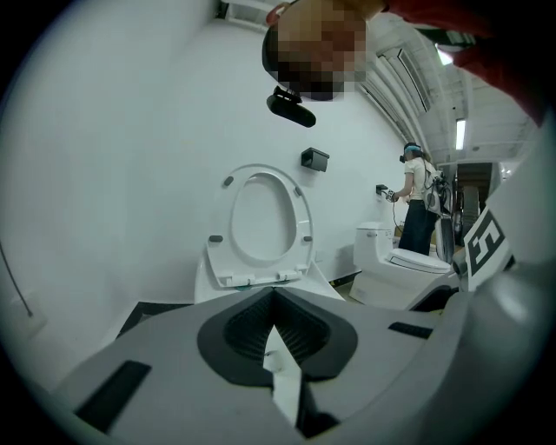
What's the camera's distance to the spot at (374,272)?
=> About 78.3 centimetres
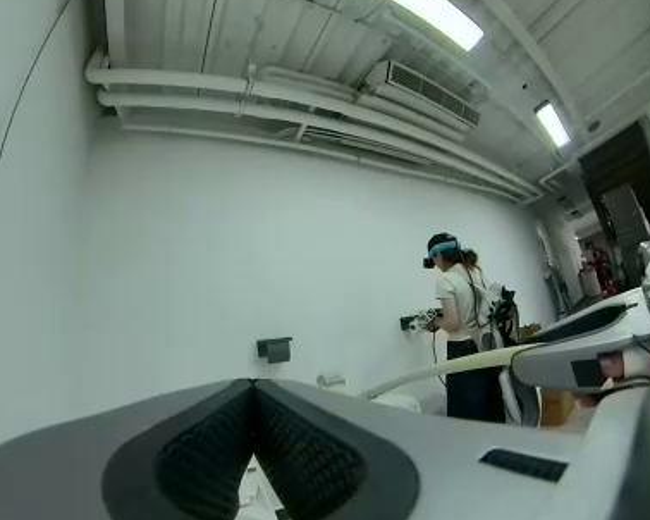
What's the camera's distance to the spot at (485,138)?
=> About 286.6 centimetres
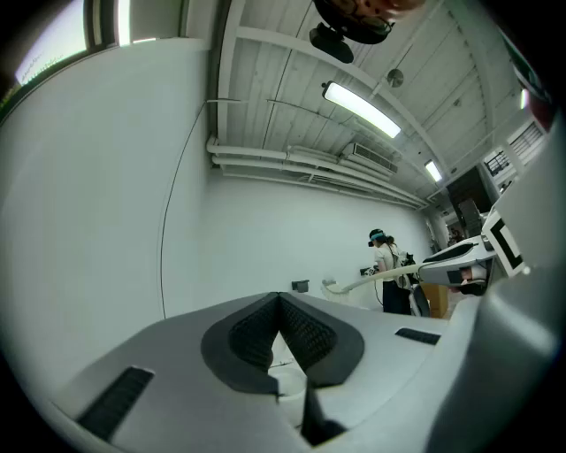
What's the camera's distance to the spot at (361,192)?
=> About 241.0 centimetres
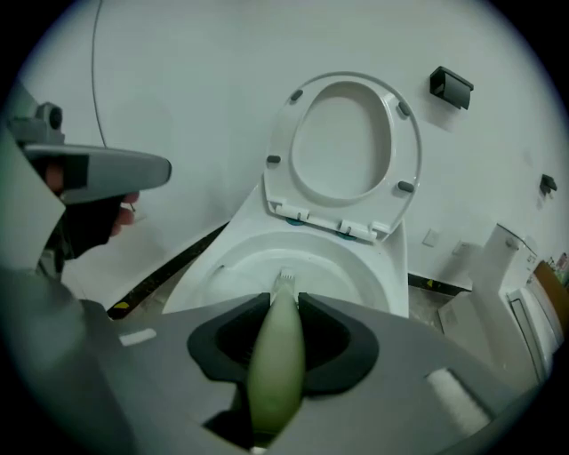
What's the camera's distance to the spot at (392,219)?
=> About 24.8 centimetres
